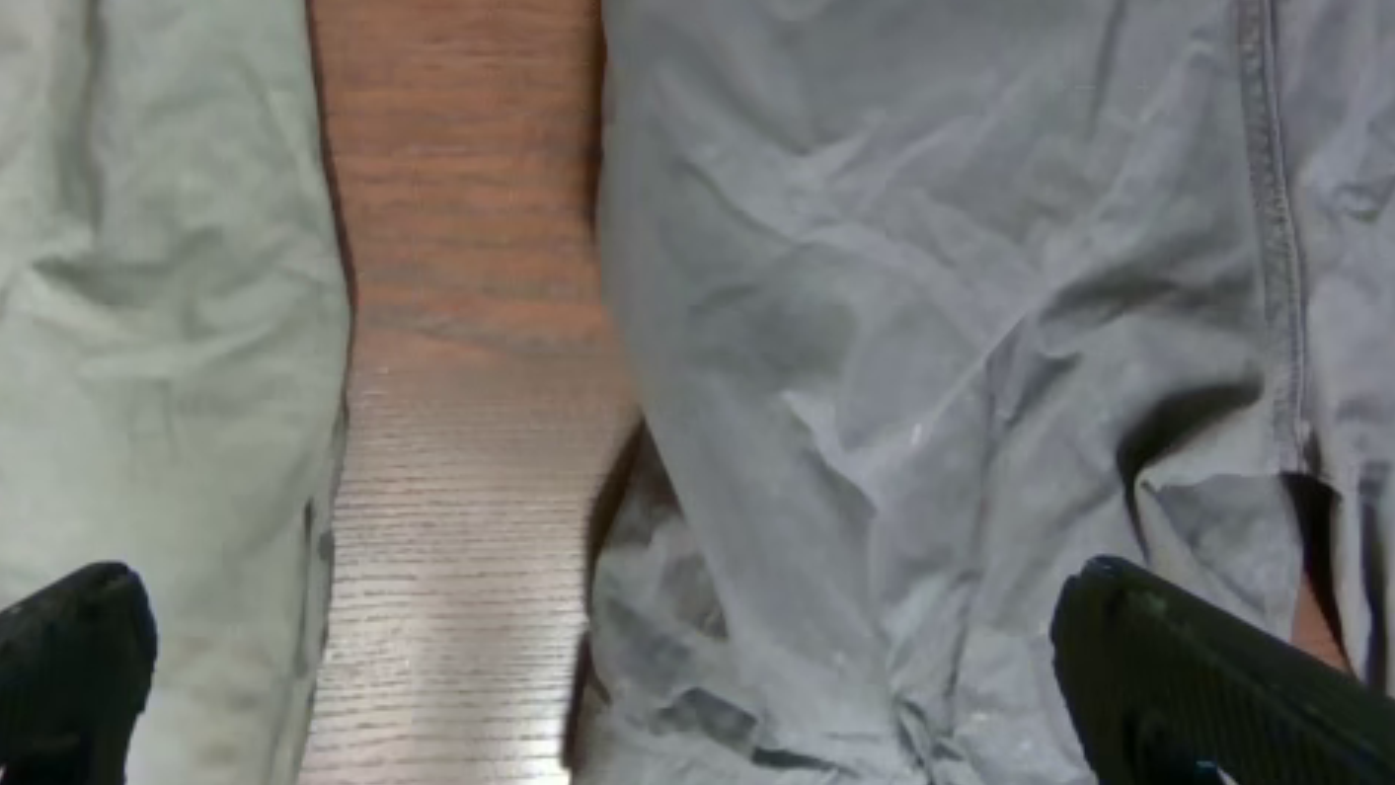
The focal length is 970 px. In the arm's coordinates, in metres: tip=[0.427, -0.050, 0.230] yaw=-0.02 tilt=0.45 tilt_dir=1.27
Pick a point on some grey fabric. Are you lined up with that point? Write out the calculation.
Grey fabric: pixel (1079, 1)
Spot straight below the gripper: (516, 352)
Offset right in the picture ≈ 0.203 m
Offset up in the picture ≈ 0.127 m
Picture right, in the arm's axes = (cos(yaw), sin(yaw)) = (cos(-0.02), sin(-0.02)) = (1.000, -0.020)
Picture up, in the arm's axes = (-sin(yaw), cos(yaw)) = (0.020, 1.000)
Move = offset right · picture right + offset up · picture up = 0.203 · (1.000, -0.020) + 0.127 · (0.020, 1.000) = (0.206, 0.123) m
Goal = tip + move = (0.427, -0.050) + (0.206, 0.123) = (0.633, 0.073) m
Length of the move = √(0.206² + 0.123²) = 0.240 m
Lined up (within 0.02 m)? 0.240 ≥ 0.02, so no
